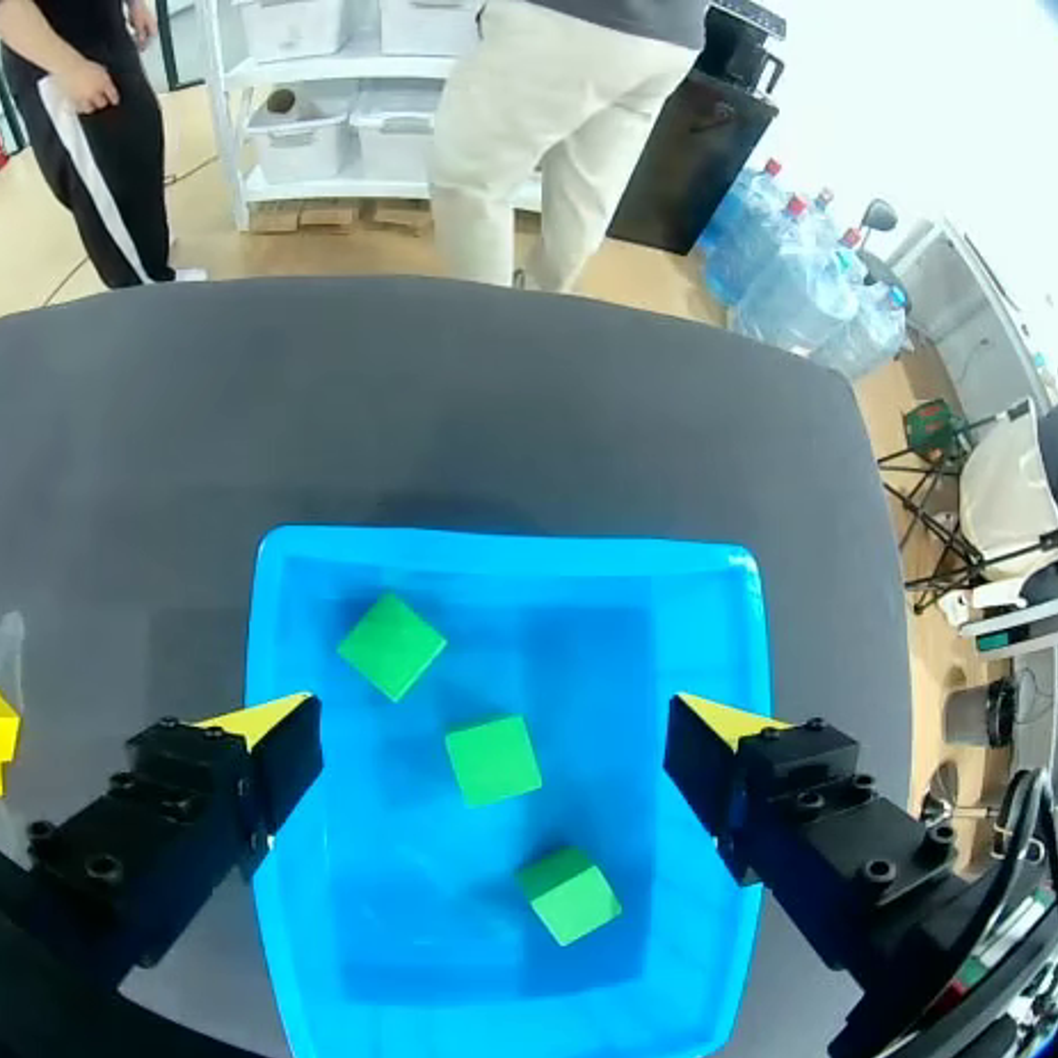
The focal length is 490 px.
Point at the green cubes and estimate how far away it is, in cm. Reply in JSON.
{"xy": [394, 647], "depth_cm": 16.9}
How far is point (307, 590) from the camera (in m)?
0.162
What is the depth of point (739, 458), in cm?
26.1
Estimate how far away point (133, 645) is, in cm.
17.2
